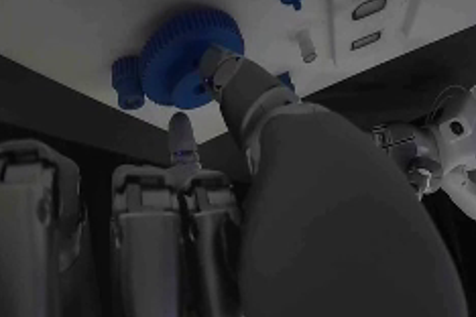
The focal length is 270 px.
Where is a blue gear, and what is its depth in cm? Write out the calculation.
Pixel: (169, 59)
Edge pixels: (156, 103), (220, 11)
Size in the image = √((220 - 156)² + (103 - 11)²) = 112 px
Real size ≈ 5.6 cm
Distance from the camera = focal length × real size / size in the image = 270 × 5.6 / 112 = 13.5 cm
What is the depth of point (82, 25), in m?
0.114
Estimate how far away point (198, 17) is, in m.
0.128
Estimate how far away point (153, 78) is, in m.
0.139
